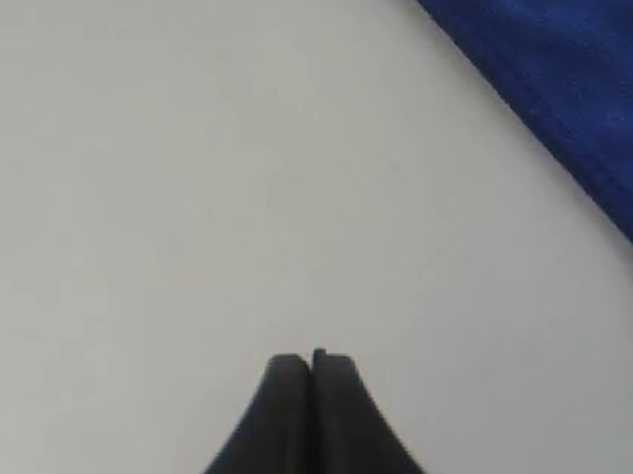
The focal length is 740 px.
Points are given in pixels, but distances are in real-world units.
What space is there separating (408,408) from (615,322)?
6.7 centimetres

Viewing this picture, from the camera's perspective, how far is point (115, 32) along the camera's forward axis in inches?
8.87

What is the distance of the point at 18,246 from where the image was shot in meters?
0.21

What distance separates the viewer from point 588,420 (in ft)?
0.71

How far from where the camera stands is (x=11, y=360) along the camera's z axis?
0.660 ft

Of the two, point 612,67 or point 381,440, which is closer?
point 381,440

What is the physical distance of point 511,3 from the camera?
23.5cm

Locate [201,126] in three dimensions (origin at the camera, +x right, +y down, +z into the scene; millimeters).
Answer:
(-35, -33, 222)

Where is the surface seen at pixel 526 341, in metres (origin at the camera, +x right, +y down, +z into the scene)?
(0.061, 0.030, 0.218)

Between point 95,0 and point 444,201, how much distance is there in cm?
12.4

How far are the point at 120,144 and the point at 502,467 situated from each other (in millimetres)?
142

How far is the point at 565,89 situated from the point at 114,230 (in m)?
0.14

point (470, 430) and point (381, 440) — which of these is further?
point (470, 430)

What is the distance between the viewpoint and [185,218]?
8.46 inches

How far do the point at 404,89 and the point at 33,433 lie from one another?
5.73 inches

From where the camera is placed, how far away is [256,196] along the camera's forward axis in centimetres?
21.9

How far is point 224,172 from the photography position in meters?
0.22

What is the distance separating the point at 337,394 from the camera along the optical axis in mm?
100

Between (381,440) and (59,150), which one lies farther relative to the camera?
(59,150)

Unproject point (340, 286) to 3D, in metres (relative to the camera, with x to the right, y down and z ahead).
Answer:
(0.007, 0.014, 0.216)

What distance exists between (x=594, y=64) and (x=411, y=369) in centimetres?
11.2
